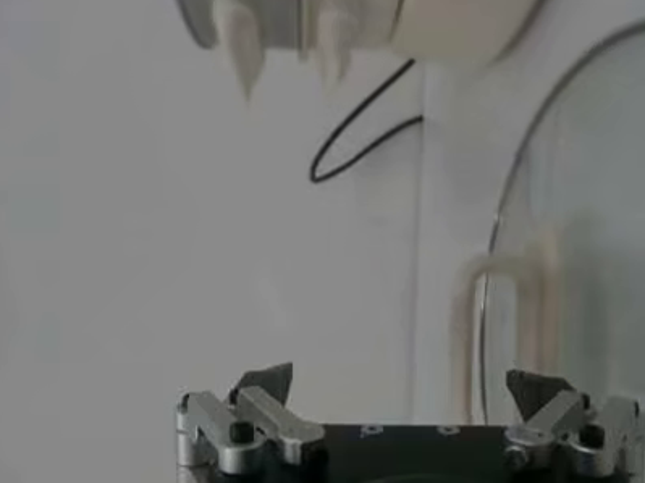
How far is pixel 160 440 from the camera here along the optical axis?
591 millimetres

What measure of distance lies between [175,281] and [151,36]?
283mm

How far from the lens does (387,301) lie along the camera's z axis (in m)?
0.62

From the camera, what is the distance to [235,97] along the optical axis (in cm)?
63.4

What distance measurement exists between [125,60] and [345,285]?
1.174 ft

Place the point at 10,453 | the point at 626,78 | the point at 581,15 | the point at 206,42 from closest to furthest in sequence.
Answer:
the point at 626,78, the point at 581,15, the point at 206,42, the point at 10,453

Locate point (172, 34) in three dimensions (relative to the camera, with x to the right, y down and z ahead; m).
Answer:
(-0.171, -0.238, 0.637)

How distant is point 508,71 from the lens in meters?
0.36

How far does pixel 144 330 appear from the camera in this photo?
60.3 centimetres

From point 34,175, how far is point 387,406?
0.47 m

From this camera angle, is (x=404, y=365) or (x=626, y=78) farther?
(x=404, y=365)

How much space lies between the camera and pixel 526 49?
33.1 cm

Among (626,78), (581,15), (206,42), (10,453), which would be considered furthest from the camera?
(10,453)

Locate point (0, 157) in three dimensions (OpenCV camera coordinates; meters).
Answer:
(-0.350, -0.091, 0.617)

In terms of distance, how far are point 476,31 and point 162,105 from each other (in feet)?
1.39

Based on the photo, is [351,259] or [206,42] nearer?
[206,42]

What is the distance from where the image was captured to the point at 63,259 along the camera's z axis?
0.61 meters

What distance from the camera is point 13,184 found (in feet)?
2.01

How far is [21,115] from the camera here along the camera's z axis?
0.62 metres

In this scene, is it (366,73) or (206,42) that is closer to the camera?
(206,42)

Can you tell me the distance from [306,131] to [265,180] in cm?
7.5

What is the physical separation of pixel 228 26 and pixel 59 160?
403 millimetres

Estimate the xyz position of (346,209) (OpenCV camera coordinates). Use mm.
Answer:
(30, -38, 631)
